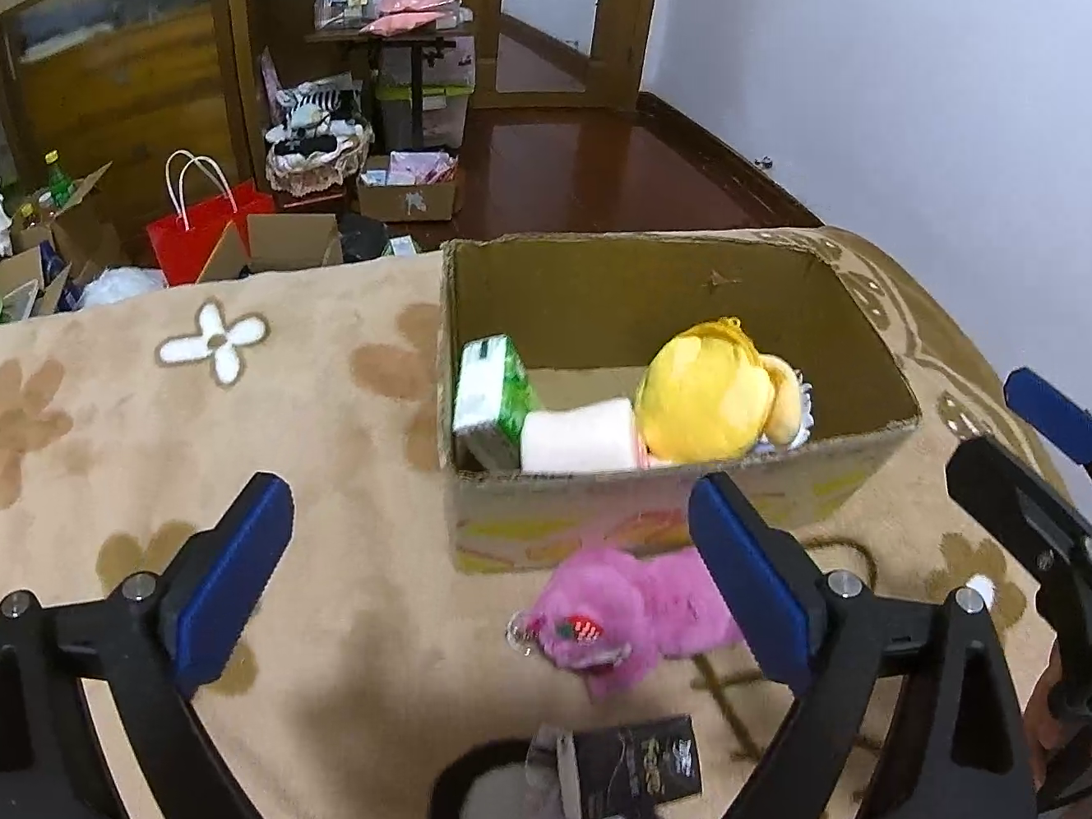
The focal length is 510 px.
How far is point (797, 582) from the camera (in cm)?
6.7
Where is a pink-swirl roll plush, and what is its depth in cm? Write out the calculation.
Position in the image: (581, 441)
Edges: (519, 448), (637, 432)
Size in the image = √((637 - 519)² + (448 - 432)²) = 119 px
Physical size ≈ 5.2 cm
Distance = focal length · physical size / size in the image = 510 · 5.2 / 119 = 22.3 cm
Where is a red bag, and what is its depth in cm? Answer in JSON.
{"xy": [207, 224], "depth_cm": 74.1}
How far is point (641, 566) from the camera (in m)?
0.223
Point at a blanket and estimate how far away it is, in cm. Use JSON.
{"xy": [88, 458], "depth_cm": 26.8}
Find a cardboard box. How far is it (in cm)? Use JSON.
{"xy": [663, 285], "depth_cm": 29.9}
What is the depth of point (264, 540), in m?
0.090
